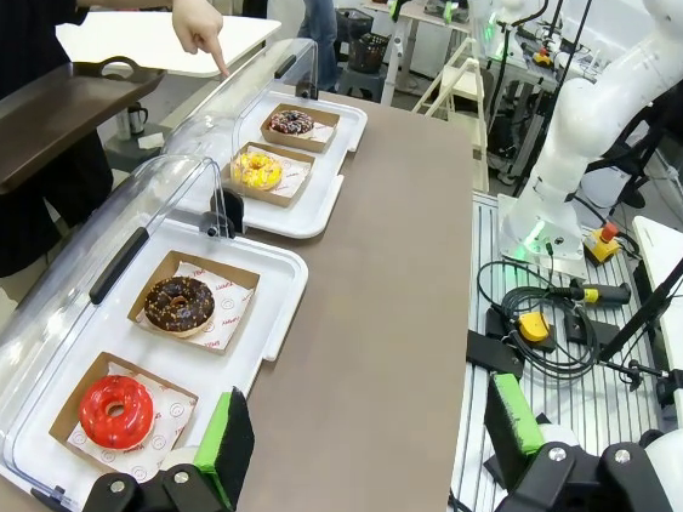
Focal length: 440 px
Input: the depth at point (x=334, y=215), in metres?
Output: About 0.753 m.
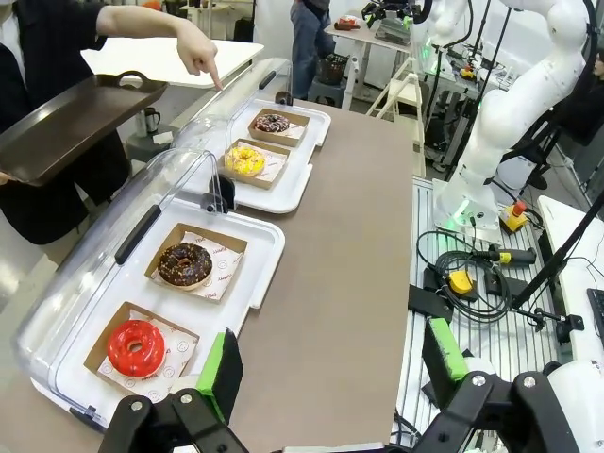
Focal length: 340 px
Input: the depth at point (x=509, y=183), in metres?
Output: About 2.069 m.
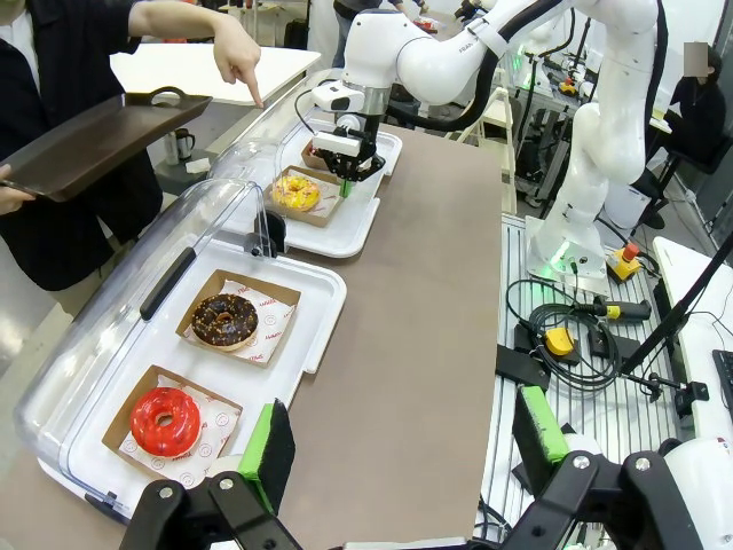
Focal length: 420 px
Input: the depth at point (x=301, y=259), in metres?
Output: About 0.692 m.
